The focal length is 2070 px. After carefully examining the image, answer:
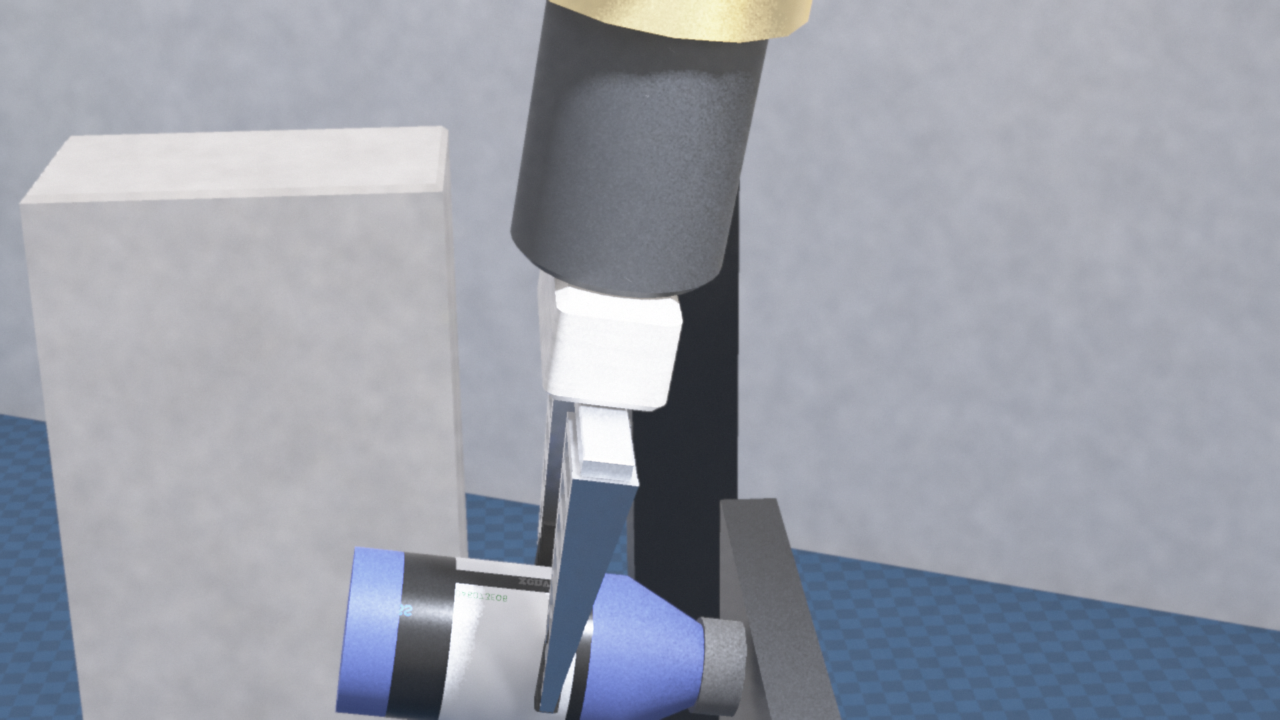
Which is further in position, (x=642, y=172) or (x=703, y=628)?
(x=703, y=628)

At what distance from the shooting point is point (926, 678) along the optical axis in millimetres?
2424

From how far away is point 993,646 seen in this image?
2493 millimetres

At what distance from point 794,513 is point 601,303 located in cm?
219.2

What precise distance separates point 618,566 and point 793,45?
711mm

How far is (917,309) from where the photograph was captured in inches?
100.88

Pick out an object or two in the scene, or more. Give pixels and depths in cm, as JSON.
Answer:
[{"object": "bottle", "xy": [494, 643], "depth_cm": 62.0}]

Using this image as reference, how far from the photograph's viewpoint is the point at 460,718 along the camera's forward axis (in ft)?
2.07

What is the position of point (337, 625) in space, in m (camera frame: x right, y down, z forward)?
(-0.194, 0.170, 1.332)

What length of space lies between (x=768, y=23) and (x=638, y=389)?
4.21 inches

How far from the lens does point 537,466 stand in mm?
2860

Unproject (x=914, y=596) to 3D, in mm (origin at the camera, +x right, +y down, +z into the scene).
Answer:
(346, 298, 2615)

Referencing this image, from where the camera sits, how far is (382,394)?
50.25 inches

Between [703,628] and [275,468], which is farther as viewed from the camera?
[275,468]

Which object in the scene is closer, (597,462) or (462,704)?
(597,462)

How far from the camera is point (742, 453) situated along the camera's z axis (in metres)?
2.73

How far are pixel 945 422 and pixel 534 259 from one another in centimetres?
207.7

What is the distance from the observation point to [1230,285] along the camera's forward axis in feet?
7.88
